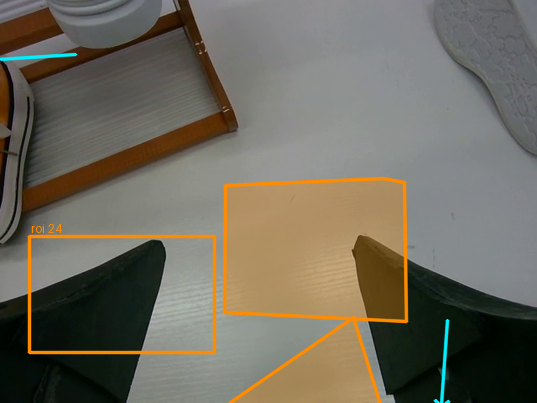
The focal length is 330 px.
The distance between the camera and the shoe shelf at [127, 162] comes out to 13.7 inches.
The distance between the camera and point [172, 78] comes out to 15.9 inches.
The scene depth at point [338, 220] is 13.2 inches.
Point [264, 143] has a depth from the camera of 14.6 inches.
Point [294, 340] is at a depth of 11.8 inches.
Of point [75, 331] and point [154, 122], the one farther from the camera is point [154, 122].
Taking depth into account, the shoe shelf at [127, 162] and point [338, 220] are 9.0 inches apart.
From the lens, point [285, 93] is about 15.4 inches away.
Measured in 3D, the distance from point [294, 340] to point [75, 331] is 9.7 inches.
